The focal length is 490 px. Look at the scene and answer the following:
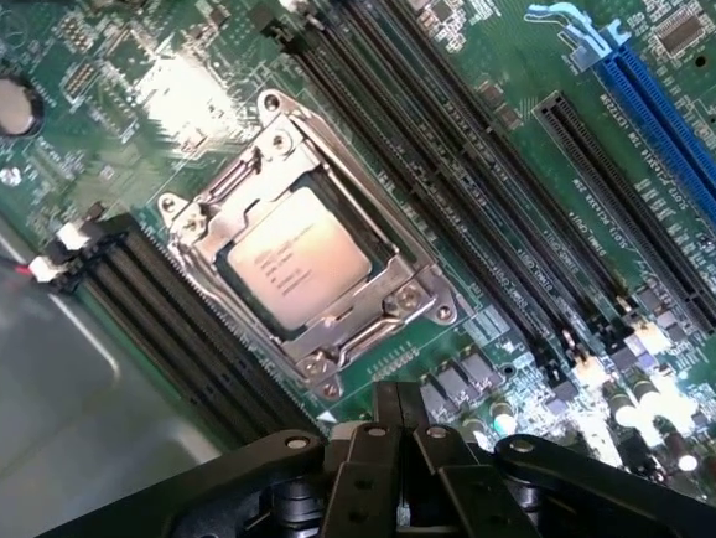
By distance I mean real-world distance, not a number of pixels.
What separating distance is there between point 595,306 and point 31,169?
0.22 metres

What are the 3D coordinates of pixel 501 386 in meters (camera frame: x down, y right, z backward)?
(0.044, 0.053, -0.182)

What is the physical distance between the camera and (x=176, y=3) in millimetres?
164

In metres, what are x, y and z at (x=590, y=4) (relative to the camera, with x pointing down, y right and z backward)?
(-0.078, 0.069, -0.142)

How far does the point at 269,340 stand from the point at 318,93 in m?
0.10

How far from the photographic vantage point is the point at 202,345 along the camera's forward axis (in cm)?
19.9

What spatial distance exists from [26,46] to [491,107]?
0.17 metres

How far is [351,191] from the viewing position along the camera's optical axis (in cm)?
16.9

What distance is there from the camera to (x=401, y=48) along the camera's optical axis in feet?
0.50

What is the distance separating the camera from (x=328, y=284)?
0.17m

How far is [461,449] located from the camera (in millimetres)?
104

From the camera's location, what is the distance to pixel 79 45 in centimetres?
17.5

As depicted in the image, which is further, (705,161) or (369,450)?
(705,161)

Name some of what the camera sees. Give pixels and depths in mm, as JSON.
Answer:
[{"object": "green motherboard", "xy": [187, 84], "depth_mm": 172}, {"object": "cpu", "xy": [295, 257], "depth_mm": 174}, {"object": "metal-framed socket", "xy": [405, 299], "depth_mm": 173}]

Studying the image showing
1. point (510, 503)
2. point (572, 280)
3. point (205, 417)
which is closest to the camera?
point (510, 503)

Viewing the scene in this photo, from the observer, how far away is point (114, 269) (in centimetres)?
19.5

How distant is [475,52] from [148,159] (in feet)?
0.40

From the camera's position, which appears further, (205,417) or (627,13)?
(205,417)
